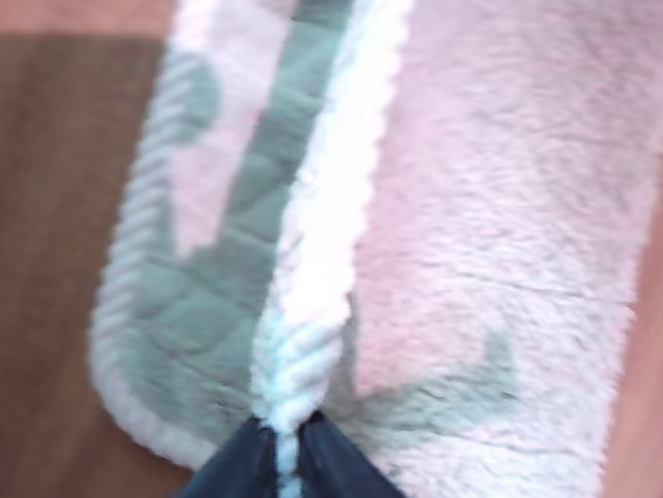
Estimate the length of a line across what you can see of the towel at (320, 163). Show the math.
Physical size ≈ 14.3 cm
Endpoints: (145, 126), (645, 232)
Apparent size = √((645 − 145)² + (232 − 126)²) = 511 px
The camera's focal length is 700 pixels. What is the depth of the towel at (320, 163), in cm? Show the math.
Depth = focal length × physical size ÷ apparent size = 700 × 14.3 ÷ 511 = 19.6 cm
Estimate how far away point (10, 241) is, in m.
0.197
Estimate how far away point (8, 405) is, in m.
0.196
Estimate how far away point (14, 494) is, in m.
0.196
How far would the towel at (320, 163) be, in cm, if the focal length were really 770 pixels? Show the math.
Depth = focal length × physical size ÷ apparent size = 770 × 14.3 ÷ 511 = 21.5 cm
